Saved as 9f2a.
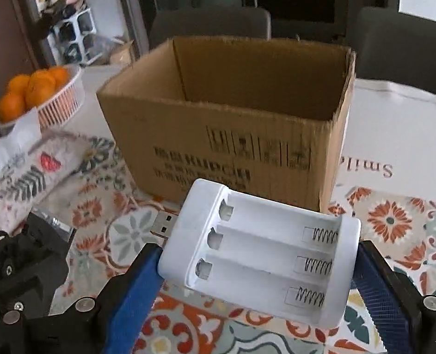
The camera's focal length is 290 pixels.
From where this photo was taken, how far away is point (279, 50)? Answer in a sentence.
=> Point (279, 50) appears at a camera distance of 11.4 inches.
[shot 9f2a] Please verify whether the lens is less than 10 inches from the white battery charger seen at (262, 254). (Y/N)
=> Y
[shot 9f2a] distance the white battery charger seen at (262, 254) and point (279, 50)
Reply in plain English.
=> Straight-line distance, the white battery charger seen at (262, 254) to point (279, 50): 10.0 inches.
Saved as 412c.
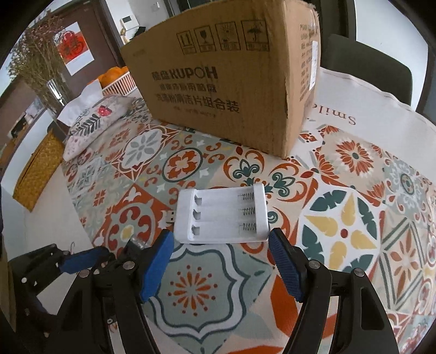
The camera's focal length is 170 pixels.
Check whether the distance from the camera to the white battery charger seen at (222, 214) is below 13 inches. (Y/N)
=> Y
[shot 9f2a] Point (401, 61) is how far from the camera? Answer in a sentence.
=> From where the picture was taken, point (401, 61) is about 21.9 inches away.
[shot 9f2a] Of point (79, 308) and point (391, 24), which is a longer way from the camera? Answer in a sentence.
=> Of point (79, 308) and point (391, 24), the one farther from the camera is point (391, 24).
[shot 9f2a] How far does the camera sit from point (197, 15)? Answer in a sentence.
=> Point (197, 15) has a depth from the camera of 25.3 inches.
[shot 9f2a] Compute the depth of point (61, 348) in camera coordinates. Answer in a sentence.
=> In camera coordinates, point (61, 348) has a depth of 2.3 inches.
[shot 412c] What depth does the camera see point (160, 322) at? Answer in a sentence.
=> Point (160, 322) appears at a camera distance of 4.0 inches.
